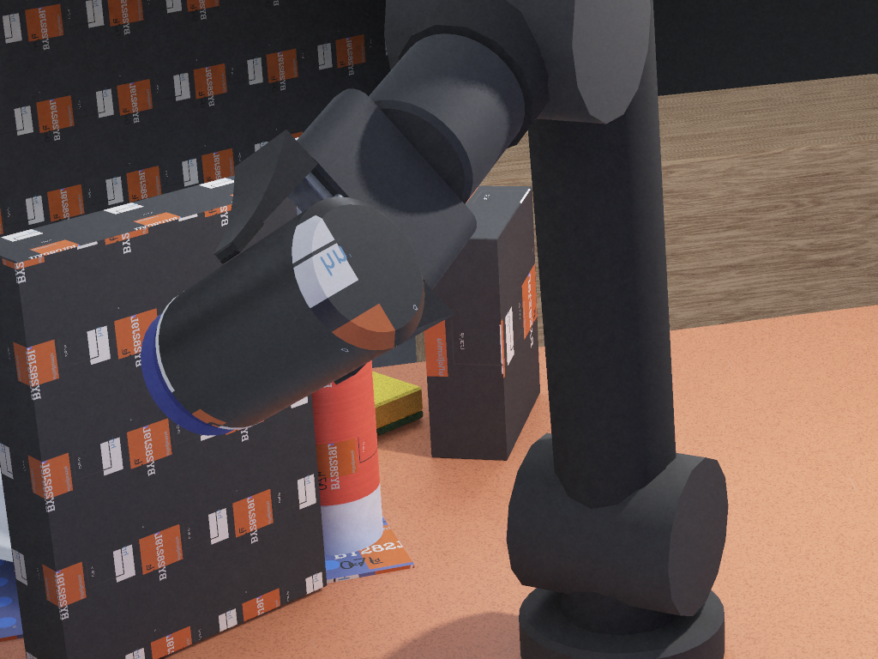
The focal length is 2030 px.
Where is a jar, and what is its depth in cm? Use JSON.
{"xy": [284, 318], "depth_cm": 85.9}
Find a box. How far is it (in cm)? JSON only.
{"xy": [486, 333], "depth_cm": 160.8}
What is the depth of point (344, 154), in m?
0.958
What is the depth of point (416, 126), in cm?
98.3
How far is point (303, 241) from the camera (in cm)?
85.3
